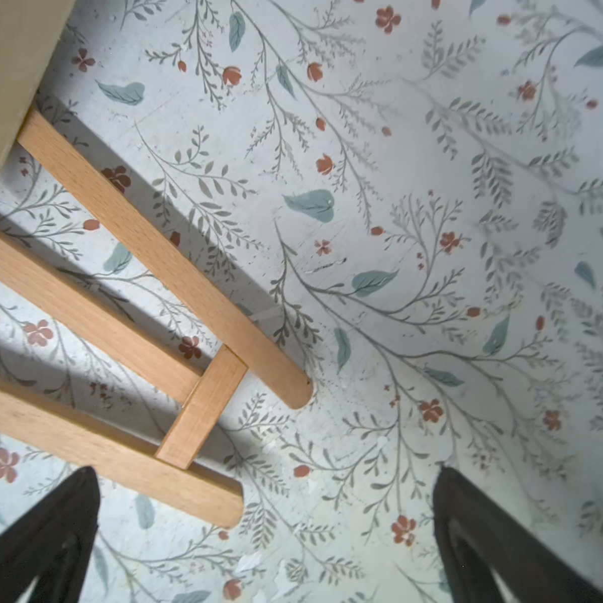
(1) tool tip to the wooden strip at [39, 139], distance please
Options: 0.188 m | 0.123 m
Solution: 0.188 m
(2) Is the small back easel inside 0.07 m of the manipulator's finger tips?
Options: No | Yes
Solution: No
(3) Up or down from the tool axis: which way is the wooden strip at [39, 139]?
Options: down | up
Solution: up
